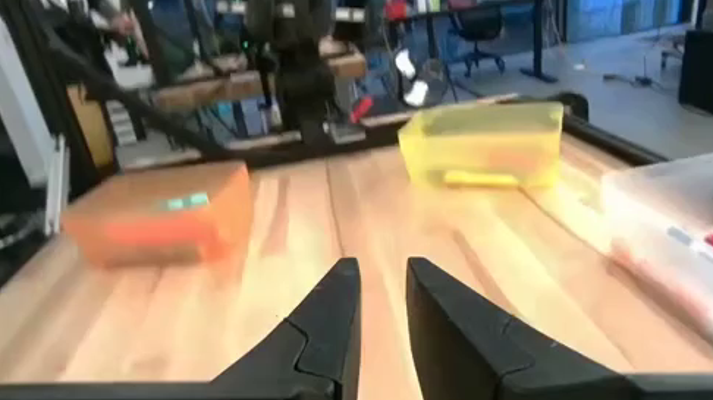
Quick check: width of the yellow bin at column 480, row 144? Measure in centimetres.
18
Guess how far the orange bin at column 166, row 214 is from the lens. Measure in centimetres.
48
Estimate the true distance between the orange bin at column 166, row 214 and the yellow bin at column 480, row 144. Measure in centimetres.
35
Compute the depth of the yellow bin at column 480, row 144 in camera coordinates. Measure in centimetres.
54
